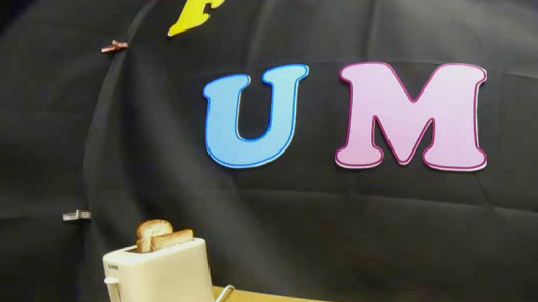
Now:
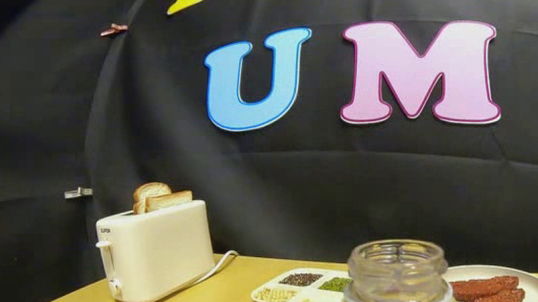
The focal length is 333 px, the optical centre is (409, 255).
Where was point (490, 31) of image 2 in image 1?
[481, 74]
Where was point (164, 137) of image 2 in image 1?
[162, 167]
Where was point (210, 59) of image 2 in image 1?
[208, 90]
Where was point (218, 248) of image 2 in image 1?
[216, 282]
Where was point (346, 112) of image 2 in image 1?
[340, 156]
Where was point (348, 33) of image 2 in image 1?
[344, 73]
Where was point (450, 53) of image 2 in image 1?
[441, 98]
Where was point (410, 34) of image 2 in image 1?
[404, 76]
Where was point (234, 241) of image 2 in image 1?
[230, 275]
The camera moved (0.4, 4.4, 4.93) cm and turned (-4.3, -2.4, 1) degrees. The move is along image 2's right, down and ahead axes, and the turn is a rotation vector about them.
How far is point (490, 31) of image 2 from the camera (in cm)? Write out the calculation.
Same point in image 1: (481, 74)
Lens distortion: too large to triangulate
Depth by eye: about 57.4 cm
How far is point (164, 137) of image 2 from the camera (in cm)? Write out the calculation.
Same point in image 1: (162, 167)
Lens distortion: too large to triangulate
Depth by eye: about 69.8 cm
